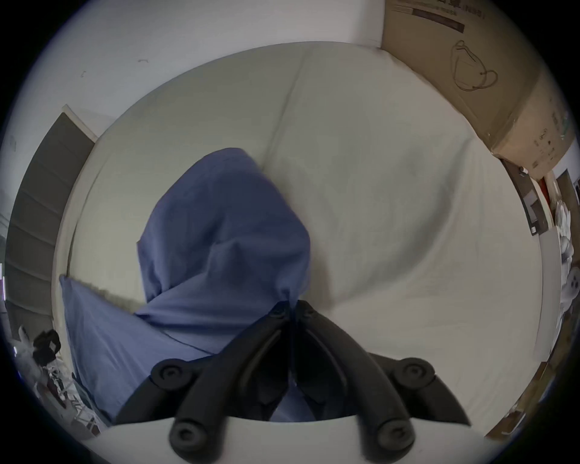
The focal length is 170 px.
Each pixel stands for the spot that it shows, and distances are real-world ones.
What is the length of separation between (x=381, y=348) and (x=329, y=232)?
97 millimetres

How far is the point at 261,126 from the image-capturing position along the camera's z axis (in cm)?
17.3

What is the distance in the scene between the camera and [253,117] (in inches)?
7.15

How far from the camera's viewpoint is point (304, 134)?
0.161m

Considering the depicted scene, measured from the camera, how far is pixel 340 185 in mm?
137

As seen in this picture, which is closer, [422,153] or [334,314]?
[334,314]

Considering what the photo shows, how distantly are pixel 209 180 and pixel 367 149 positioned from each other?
162 mm

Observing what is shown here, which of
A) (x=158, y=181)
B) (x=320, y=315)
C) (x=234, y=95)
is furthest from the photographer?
(x=234, y=95)

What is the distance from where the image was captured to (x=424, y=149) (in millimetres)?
145

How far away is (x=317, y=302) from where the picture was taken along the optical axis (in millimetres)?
110

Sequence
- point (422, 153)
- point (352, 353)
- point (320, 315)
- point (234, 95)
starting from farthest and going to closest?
point (234, 95) → point (422, 153) → point (320, 315) → point (352, 353)

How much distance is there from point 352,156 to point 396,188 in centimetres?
5.1

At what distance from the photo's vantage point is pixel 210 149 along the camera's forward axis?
6.68 inches

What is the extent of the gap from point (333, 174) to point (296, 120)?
90 mm

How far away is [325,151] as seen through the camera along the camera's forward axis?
151 mm

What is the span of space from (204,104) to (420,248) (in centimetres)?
36.2

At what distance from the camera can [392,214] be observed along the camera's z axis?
0.409ft

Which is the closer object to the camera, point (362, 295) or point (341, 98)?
point (362, 295)

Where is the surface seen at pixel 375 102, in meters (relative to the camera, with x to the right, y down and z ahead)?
(0.123, -0.186, 0.179)

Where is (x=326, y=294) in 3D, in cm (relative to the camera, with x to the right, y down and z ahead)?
(2.5, 4.2, 11.2)

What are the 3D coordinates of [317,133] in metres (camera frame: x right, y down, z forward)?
(0.029, -0.104, 0.160)

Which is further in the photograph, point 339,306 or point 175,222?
point 175,222

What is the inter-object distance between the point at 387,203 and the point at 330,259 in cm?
6.9
